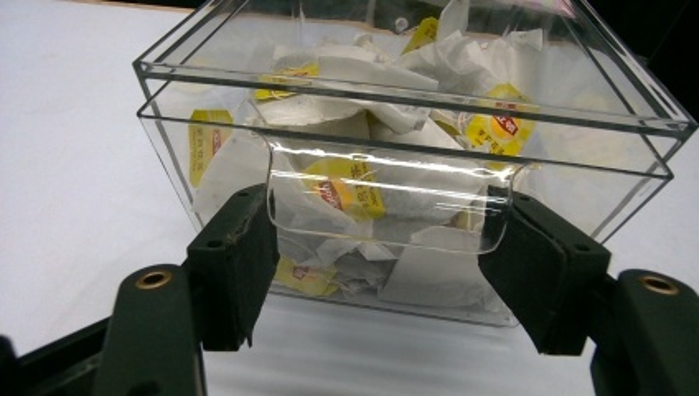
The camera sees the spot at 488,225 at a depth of 89mm.
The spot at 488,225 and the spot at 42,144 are 294mm apart.
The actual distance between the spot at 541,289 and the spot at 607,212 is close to 37mm.
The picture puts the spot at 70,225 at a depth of 200mm.
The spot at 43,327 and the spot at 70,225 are 61mm apart.
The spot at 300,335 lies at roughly 164mm from the camera.
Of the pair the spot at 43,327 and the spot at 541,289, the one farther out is the spot at 43,327.
